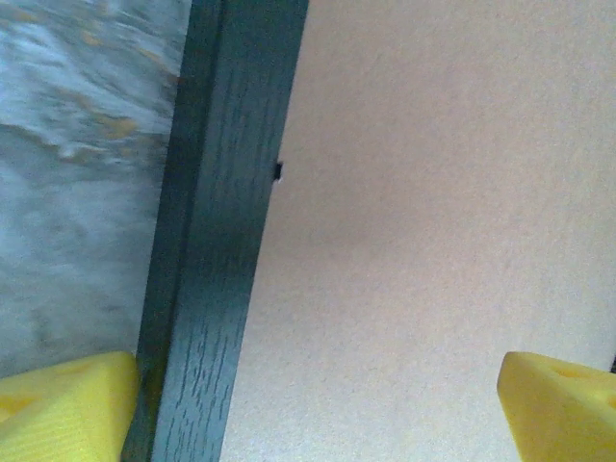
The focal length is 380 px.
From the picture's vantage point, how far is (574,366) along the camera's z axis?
0.261 feet

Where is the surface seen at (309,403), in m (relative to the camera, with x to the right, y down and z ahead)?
(-0.001, 0.064, 0.141)

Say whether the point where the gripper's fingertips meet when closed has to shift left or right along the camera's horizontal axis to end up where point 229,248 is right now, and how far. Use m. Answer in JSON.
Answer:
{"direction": "left", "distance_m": 0.021}

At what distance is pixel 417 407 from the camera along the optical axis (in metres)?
0.184

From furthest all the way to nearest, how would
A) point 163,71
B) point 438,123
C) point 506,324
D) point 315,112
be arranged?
point 506,324
point 438,123
point 315,112
point 163,71

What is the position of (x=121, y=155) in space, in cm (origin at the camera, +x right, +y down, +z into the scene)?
(-4.4, -1.8, 8.7)

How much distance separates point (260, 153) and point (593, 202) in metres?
0.246

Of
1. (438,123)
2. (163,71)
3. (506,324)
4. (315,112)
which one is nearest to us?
(163,71)

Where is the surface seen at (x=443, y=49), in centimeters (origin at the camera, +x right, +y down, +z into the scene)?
(4.7, -6.6, 13.6)

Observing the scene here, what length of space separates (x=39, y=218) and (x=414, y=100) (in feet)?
0.387

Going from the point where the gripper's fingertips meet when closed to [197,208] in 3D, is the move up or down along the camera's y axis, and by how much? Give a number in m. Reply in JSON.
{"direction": "up", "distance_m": 0.040}

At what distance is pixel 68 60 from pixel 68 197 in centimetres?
2.9

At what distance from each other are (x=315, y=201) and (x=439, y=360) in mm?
115

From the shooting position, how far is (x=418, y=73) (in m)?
0.132

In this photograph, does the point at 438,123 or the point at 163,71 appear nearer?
the point at 163,71

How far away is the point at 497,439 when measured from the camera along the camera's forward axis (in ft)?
0.803

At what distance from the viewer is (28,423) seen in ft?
0.199

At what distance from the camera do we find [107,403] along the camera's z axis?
81 mm

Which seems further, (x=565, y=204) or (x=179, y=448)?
(x=565, y=204)

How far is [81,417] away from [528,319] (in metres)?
0.237

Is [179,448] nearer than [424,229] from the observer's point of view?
Yes

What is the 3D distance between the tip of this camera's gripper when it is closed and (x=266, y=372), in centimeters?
4.0

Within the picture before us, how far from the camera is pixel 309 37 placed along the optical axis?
107mm

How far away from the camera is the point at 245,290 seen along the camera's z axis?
9.6 cm

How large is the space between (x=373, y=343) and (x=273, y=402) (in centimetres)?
4.7

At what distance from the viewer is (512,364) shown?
0.087m

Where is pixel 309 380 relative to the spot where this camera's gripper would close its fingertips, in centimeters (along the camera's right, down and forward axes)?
(-0.3, 2.0, 4.5)
